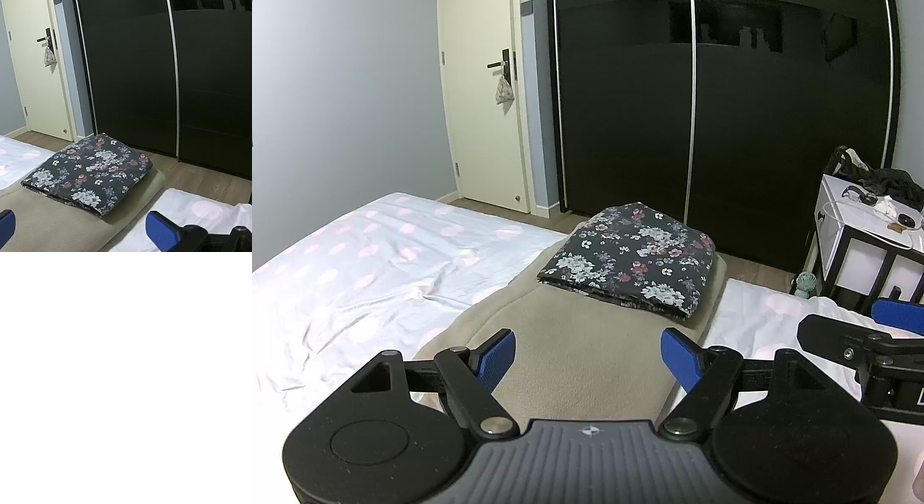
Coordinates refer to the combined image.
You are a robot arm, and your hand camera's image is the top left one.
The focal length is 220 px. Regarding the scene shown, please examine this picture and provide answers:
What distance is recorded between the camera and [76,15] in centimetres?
169.4

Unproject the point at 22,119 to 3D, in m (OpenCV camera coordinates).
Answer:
(-1.236, -0.096, 2.511)

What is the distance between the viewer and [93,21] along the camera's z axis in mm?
1633

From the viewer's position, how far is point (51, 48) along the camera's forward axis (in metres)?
1.872

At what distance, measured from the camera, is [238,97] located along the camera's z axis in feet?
4.157

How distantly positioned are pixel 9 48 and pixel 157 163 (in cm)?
203.2

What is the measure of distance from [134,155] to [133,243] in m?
0.224

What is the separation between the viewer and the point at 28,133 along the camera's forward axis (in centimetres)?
245.2

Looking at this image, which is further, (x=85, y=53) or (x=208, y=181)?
(x=85, y=53)

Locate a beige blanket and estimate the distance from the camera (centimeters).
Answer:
[52, 239], 35.5 centimeters

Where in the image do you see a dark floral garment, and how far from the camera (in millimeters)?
(90,173), 486 millimeters

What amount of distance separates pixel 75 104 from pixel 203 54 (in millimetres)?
1177

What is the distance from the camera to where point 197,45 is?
130.6 centimetres

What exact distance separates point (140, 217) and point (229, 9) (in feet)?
4.079

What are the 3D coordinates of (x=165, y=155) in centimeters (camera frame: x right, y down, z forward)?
(30.7, 21.7, 172.0)

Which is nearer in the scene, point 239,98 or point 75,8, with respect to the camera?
point 239,98

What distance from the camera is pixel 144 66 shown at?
1570 millimetres

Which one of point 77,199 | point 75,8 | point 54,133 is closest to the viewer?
point 77,199

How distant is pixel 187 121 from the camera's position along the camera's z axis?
5.001 feet
